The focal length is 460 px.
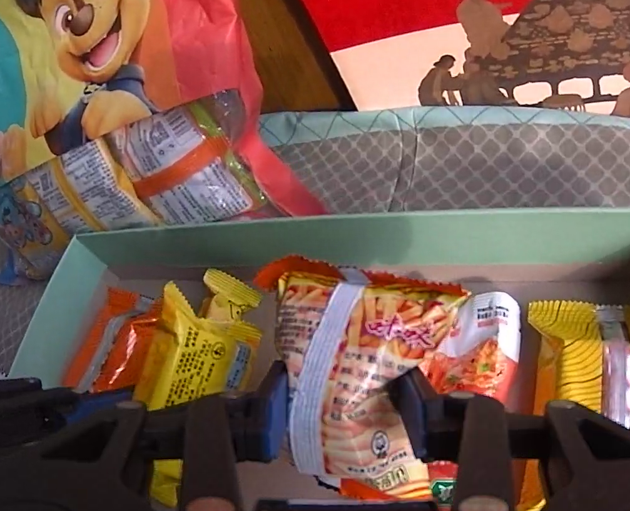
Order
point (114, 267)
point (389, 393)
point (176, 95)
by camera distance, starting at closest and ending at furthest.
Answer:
1. point (389, 393)
2. point (176, 95)
3. point (114, 267)

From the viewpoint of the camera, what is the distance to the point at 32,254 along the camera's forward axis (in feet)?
1.182

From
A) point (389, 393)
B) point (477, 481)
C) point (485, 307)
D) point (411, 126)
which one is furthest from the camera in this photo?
point (411, 126)

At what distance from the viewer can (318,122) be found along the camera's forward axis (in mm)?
335

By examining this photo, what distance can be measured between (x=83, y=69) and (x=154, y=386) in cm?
19.6

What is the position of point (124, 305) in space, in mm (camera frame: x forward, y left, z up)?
(305, 133, -34)

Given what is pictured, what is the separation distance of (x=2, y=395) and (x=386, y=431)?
6.82 inches

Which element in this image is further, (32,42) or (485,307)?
(32,42)

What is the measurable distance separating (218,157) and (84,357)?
0.524ft

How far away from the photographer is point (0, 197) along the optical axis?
0.331 meters

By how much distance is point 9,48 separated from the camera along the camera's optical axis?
25.5 centimetres

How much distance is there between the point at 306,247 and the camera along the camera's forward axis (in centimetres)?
24.5

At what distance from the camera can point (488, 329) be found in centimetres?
20.6

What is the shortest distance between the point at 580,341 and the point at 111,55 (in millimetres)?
293

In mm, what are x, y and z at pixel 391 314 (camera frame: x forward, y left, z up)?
(130, -21, -17)

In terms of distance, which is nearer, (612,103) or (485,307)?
(485,307)

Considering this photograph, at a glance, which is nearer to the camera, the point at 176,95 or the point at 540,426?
the point at 540,426

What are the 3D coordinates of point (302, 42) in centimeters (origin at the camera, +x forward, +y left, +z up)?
(29.4, 1.0, 14.5)

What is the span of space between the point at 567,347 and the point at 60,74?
1.070 feet

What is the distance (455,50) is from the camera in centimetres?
25.8

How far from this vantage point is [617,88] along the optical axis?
243 millimetres

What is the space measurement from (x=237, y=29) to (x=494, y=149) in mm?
171

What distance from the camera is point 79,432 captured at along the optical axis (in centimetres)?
7.6
